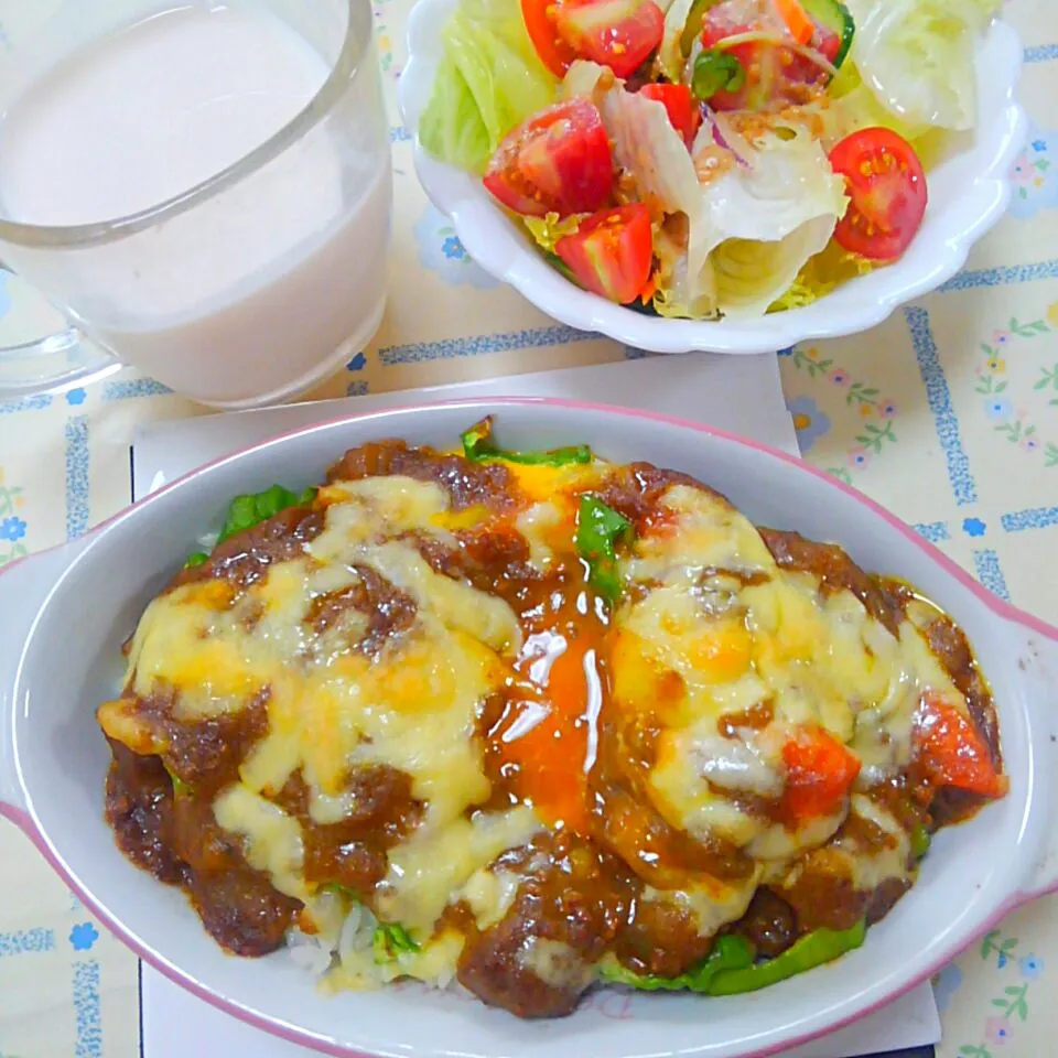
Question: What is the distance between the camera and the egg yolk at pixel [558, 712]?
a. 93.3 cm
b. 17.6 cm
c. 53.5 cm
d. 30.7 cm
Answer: d.

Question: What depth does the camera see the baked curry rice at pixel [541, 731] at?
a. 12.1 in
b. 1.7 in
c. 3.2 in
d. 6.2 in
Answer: a.

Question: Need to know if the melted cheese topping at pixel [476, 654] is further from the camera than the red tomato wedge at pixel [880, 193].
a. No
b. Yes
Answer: a.

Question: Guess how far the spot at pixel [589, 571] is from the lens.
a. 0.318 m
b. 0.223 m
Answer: a.

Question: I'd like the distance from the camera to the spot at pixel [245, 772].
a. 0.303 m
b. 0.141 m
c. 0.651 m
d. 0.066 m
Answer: a.

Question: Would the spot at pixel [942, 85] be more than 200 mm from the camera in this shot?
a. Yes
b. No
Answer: a.

